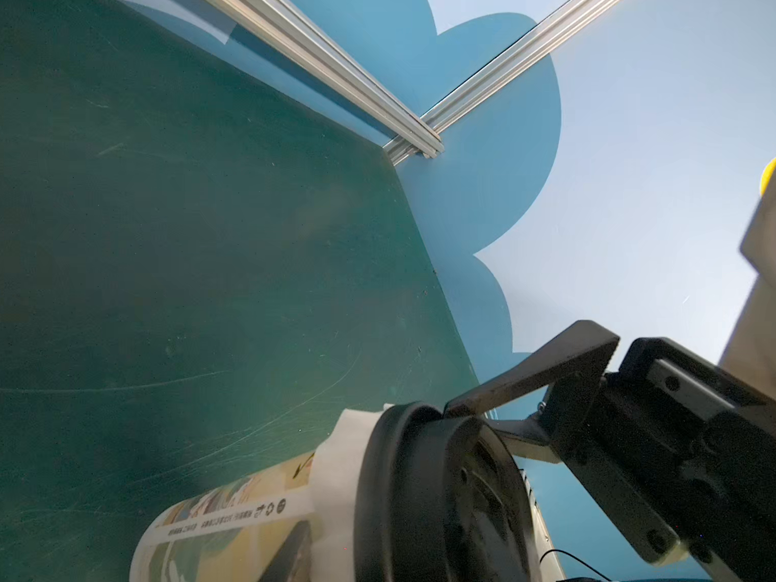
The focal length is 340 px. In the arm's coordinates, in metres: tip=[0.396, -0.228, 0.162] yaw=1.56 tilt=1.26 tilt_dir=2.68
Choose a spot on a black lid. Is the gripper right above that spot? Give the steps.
Black lid: pixel (444, 540)
Spot straight below the gripper: (391, 512)
Offset right in the image ≈ -0.009 m (measured parallel to the ground, though from here the point appears right of the landing spot)
Offset up in the image ≈ -0.006 m
Image right, in the arm's axes = (cos(yaw), sin(yaw)) = (cos(1.56), sin(1.56)) = (0.011, 1.000)
Image up, in the arm's axes = (-sin(yaw), cos(yaw)) = (-1.000, 0.011)
Move = offset right · image right + offset up · image up = -0.009 · (0.011, 1.000) + (-0.006) · (-1.000, 0.011) = (0.006, -0.009) m
Target = tip + move = (0.396, -0.228) + (0.006, -0.009) = (0.402, -0.237) m
Length of the move = √(0.006² + (-0.009)²) = 0.011 m
Lined up (within 0.02 m)? 0.011 < 0.02, so yes
